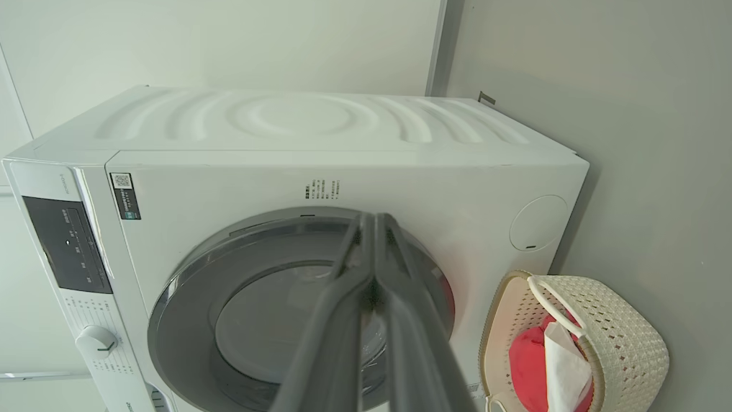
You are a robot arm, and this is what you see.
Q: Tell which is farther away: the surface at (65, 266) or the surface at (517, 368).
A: the surface at (517, 368)
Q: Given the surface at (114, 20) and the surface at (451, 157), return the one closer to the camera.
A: the surface at (451, 157)
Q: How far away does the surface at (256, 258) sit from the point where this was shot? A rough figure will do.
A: 430 millimetres
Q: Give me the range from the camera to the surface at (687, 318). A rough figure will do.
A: 397 millimetres
